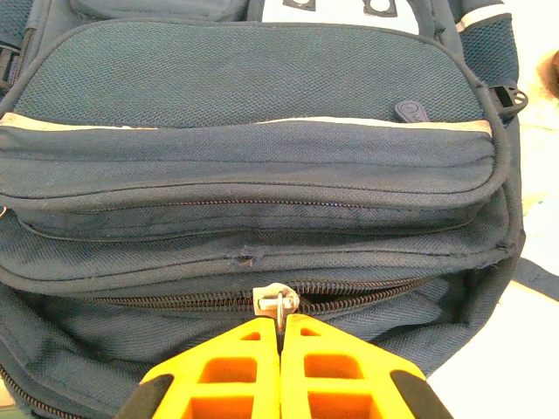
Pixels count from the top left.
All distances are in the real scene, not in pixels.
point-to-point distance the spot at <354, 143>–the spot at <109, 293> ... 111 millimetres
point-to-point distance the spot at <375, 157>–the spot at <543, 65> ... 368 millimetres
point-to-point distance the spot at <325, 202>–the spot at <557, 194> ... 302 millimetres
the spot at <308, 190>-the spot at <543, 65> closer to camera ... the spot at <308, 190>
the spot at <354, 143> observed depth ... 141 millimetres
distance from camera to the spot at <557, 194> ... 312 millimetres
